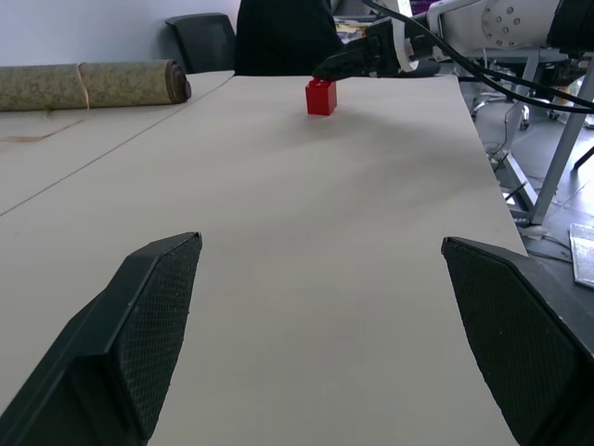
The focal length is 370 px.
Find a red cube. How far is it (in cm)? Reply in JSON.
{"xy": [322, 97], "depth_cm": 49.3}
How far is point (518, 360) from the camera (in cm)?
6.9
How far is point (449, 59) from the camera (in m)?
0.388
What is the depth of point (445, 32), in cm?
39.1
